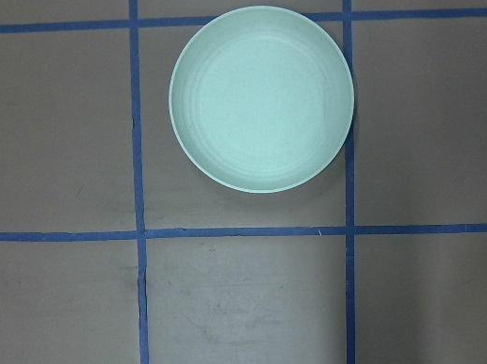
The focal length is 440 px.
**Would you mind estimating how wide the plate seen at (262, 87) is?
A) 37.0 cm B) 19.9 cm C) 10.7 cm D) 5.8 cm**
B)

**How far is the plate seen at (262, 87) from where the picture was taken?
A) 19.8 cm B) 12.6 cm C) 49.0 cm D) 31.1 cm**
C)

